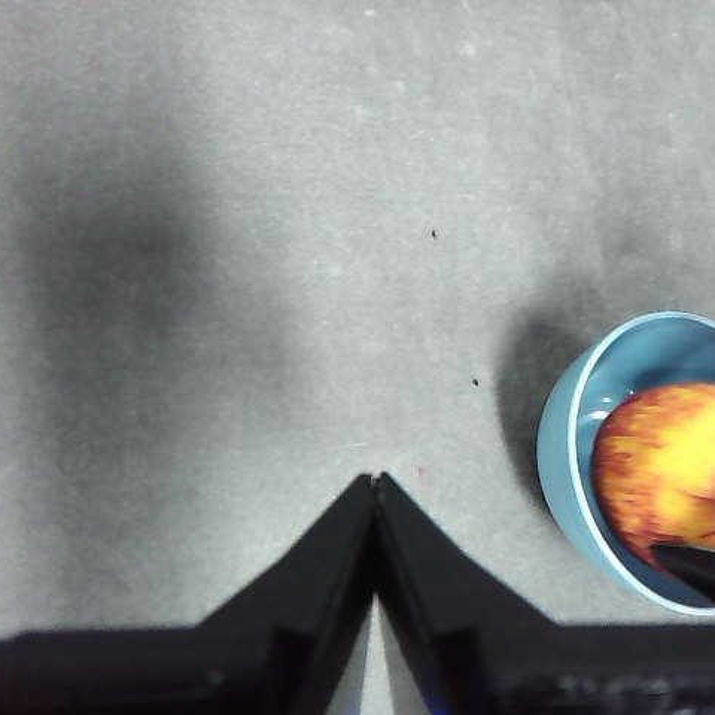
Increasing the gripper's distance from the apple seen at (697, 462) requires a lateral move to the left.
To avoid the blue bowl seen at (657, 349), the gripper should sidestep left.
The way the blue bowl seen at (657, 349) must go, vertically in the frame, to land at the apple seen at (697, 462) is down.
